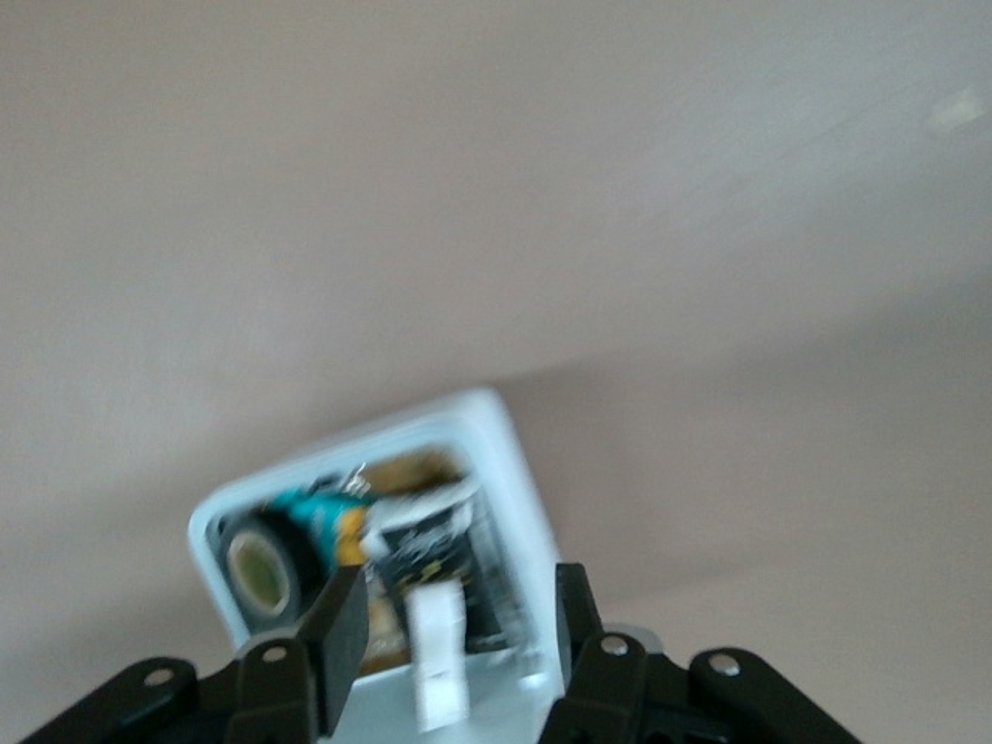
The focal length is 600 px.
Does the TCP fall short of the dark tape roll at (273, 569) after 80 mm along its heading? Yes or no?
yes
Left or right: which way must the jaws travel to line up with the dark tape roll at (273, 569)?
left
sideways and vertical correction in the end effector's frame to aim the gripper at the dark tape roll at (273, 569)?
left by 93 mm, then down by 43 mm
